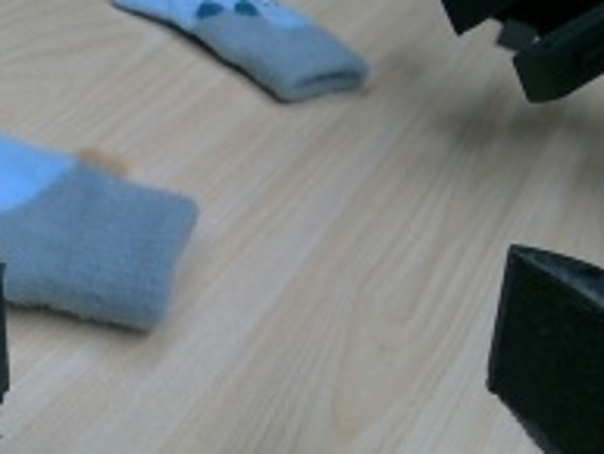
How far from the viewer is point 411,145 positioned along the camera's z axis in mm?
316

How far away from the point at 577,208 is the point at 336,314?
147 mm

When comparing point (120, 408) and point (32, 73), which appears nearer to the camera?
point (120, 408)

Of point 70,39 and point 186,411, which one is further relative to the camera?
point 70,39

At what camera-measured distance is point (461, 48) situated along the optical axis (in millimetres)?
416

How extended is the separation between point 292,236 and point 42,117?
0.107 metres

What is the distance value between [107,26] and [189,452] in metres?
0.224

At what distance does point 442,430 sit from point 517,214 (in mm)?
126

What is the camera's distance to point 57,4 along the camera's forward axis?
0.322 m

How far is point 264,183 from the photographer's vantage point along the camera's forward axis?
0.263 m

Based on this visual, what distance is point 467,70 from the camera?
0.396 m

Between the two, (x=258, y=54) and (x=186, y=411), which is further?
(x=258, y=54)

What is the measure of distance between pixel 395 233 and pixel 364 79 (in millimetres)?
108

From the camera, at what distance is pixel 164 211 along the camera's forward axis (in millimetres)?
208

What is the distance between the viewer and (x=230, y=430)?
0.583ft

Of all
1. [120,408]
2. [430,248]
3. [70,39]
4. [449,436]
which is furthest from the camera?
[70,39]

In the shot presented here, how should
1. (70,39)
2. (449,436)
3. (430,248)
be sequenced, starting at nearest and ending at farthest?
1. (449,436)
2. (430,248)
3. (70,39)

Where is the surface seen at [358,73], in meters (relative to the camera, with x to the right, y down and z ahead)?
(0.025, -0.074, 0.338)

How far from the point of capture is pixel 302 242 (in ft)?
0.797

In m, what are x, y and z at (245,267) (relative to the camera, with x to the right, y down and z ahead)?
(-0.019, 0.013, 0.225)

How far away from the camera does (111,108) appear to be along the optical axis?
27.0 cm

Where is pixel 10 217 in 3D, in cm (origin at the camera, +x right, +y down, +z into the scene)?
(-8.6, -0.3, 19.1)

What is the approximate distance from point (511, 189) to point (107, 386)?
205 mm
